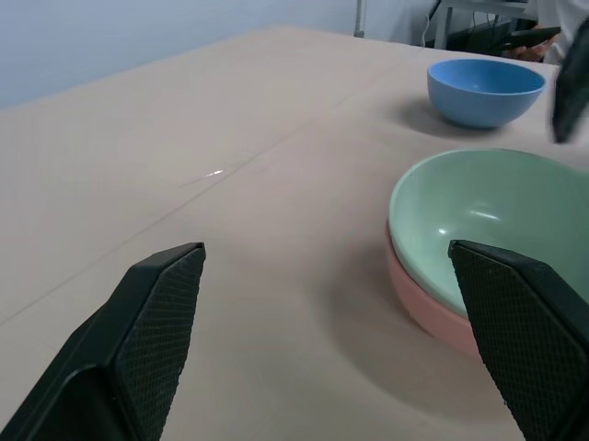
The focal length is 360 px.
### what is distance of point (319,152) to the camera
Measure in inches.
approx. 15.4 in

### what is distance of point (425,218) to the camera
Measure in inches.
approx. 9.7 in

### what is distance of point (493,306) to the camera
Measure in inches.
approx. 3.2 in

### what is distance of point (167,342) to the camera
Measure in inches.
approx. 2.9 in

### what is distance of point (264,255) to the camera
Measure in inches.
approx. 10.8 in

### what is distance of point (339,283) to the camera
Measure in inches.
approx. 9.8 in

### distance camera point (431,191)
Measure in inches.
approx. 9.7 in

### Please give distance of point (339,283) from point (167,342). Measure in inches.
approx. 7.3 in

